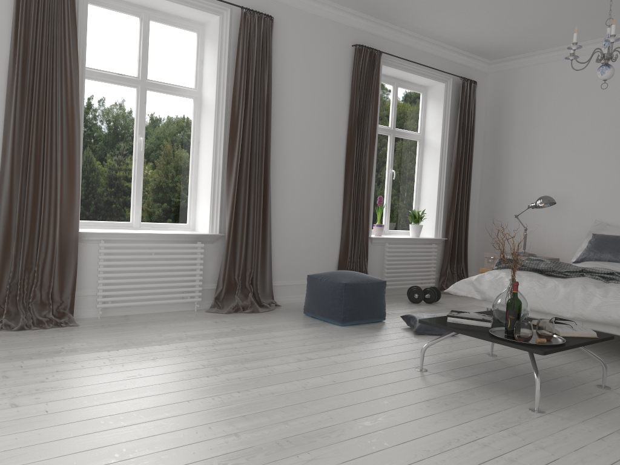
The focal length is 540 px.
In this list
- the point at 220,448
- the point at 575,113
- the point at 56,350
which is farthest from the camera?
the point at 575,113

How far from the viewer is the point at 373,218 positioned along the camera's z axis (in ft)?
21.5

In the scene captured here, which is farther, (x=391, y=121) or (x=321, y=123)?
(x=391, y=121)

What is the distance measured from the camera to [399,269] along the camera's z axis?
639cm

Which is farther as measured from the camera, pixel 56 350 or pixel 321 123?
pixel 321 123

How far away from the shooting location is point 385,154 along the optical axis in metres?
6.61

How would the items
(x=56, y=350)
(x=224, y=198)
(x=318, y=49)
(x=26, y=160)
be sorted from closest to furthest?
(x=56, y=350)
(x=26, y=160)
(x=224, y=198)
(x=318, y=49)

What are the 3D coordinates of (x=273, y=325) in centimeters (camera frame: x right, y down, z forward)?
(-29, 75, 432)

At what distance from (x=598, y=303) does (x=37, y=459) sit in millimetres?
3522

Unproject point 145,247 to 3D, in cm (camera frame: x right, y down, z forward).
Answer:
(-137, 13, 446)

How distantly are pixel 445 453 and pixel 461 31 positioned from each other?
16.7 ft

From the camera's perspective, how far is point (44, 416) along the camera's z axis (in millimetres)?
2304

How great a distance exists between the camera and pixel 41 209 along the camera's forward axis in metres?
3.88

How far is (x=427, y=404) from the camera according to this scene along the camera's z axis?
272 centimetres

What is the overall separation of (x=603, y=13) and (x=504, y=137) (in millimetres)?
1969

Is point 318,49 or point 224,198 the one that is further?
point 318,49

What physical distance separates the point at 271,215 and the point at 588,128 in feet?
12.5

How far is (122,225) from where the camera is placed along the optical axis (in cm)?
467

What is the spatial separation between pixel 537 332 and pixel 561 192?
397cm

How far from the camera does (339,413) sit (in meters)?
2.54

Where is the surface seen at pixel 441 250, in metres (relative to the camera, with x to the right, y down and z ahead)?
(1.67, 0.24, 6.84)

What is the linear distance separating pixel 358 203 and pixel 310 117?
1.08 meters

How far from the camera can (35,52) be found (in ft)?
12.4
